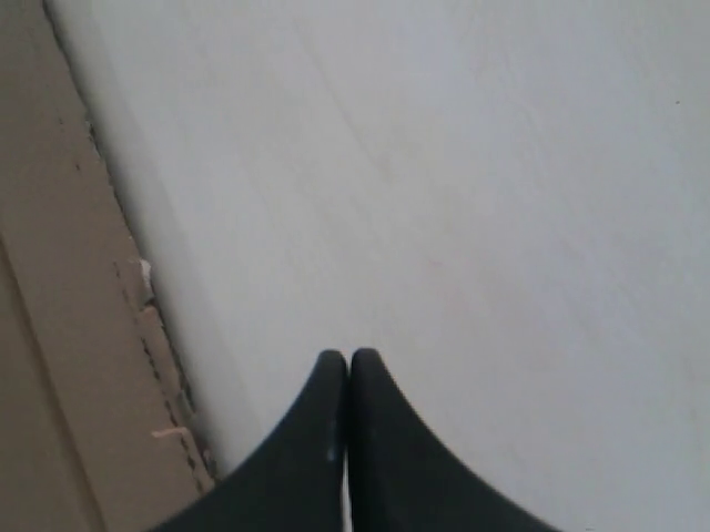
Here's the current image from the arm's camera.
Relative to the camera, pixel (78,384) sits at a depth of 27.3 cm.
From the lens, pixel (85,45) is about 29.1 cm away.
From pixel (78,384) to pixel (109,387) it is 1.8 cm.
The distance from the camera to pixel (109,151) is 28.4 cm.
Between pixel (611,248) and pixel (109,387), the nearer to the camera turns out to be pixel (611,248).
